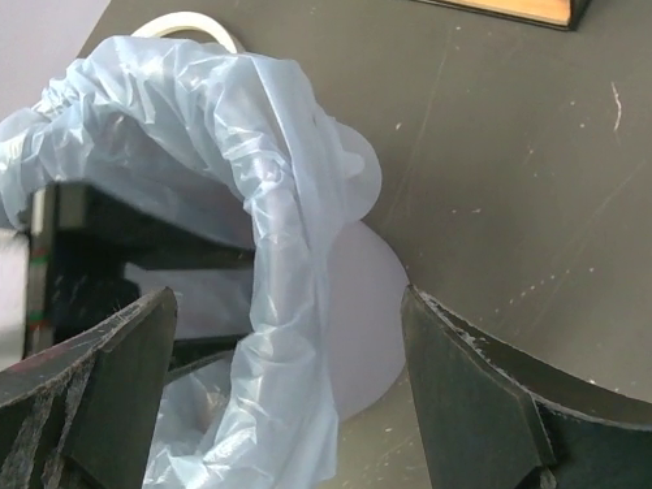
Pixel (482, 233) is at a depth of 439 mm.
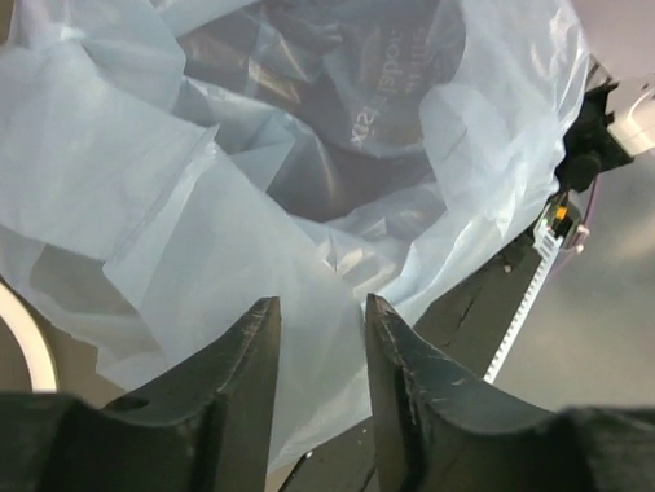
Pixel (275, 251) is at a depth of 162 mm.
